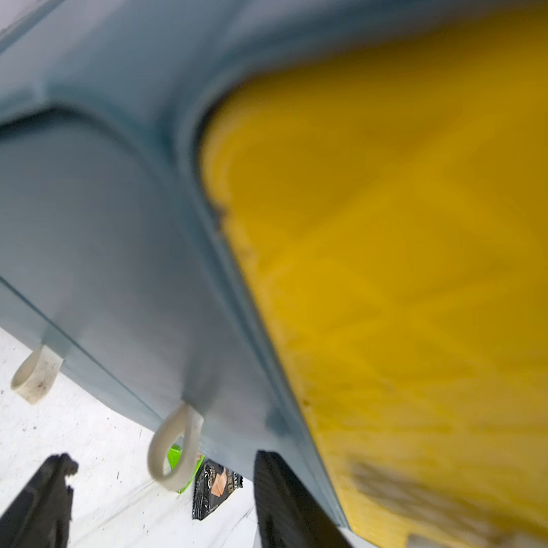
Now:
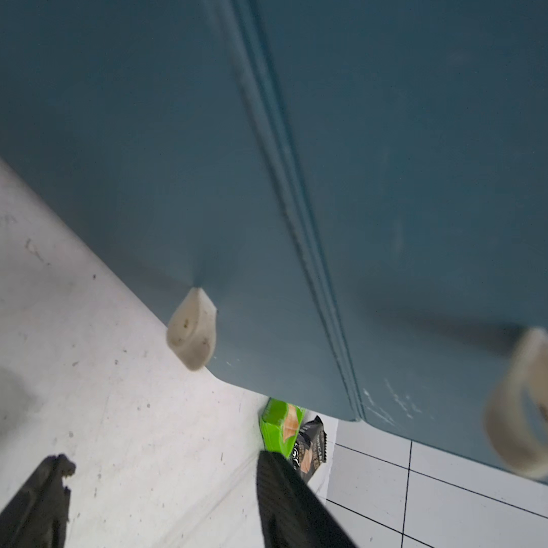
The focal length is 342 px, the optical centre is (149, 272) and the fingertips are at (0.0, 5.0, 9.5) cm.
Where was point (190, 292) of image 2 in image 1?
[38, 347]
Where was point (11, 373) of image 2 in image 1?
out of view
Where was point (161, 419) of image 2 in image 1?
[48, 439]
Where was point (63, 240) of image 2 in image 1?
out of view
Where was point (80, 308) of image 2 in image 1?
out of view
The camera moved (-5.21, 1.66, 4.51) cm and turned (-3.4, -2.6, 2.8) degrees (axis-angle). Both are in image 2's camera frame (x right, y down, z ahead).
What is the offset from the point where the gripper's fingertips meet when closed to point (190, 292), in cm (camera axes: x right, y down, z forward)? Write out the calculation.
Same point in image 1: (38, 347)
Lens distortion: small
Without the rotation = (38, 347) rotated by (3.4, 2.6, -2.8) degrees = (59, 330)
Shift in x = 59 − 190 = -131 px
Pixels from centre = 59 − 149 = -90 px
Depth = (focal length × move right − pixels from centre × move ahead) ÷ shift = (342 × (-5.21) − (-90) × 4.51) ÷ (-131) = (-1781.82 − (-405.9)) ÷ (-131) = -1375.92 ÷ (-131) = 10.5 cm
Right of the camera = (x − centre x) × depth ÷ focal length = (190 − 149) × 10.5 ÷ 342 = 1.3 cm
Down from the camera = (y − centre y) × depth ÷ focal length = (292 − 272) × 10.5 ÷ 342 = 0.6 cm
From the fingertips = (right, down, depth) − fingertips = (1.3, 0.6, 10.5) − (0.0, 5.0, 9.5) = (1.3, -4.4, 1.0) cm
If I closed now, would that point be between the fingertips? no
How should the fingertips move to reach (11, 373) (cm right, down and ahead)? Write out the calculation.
Same point in image 1: out of view, so can't triangulate
Depth ≈ 10.2 cm
Right of the camera ≈ -4.1 cm
Down from the camera ≈ 2.8 cm
From the fingertips = (right, down, depth) − fingertips = (-4.1, 2.8, 10.2) − (0.0, 5.0, 9.5) = (-4.1, -2.2, 0.7) cm
If I closed now, would that point be between the fingertips? no
